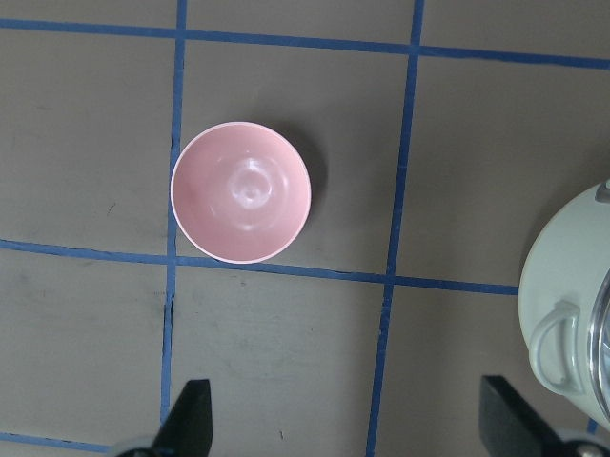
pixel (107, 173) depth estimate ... 47.7 centimetres.
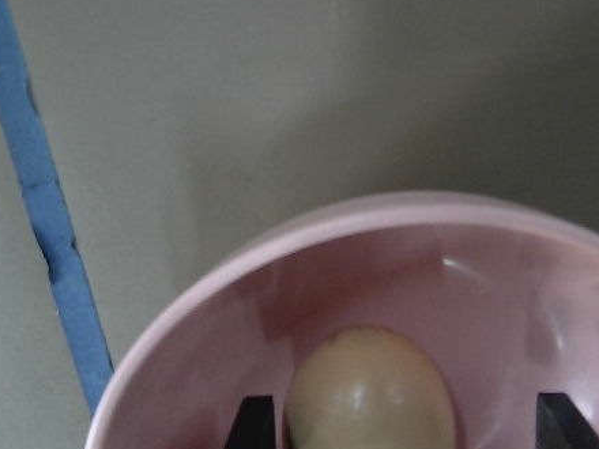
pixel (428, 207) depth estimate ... 10.4 centimetres.
